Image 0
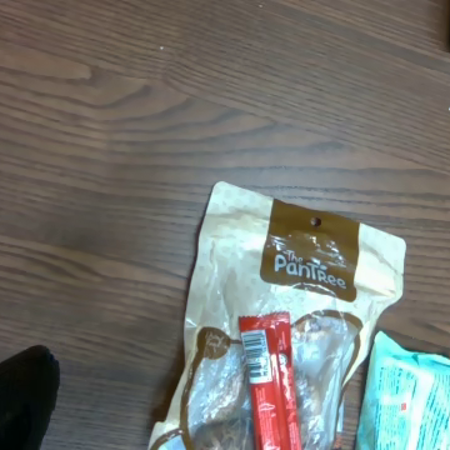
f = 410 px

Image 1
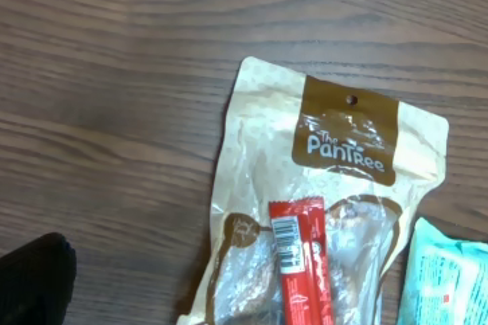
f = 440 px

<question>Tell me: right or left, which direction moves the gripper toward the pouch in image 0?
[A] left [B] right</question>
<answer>[B] right</answer>
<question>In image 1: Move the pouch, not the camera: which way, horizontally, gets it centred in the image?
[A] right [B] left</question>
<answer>[B] left</answer>
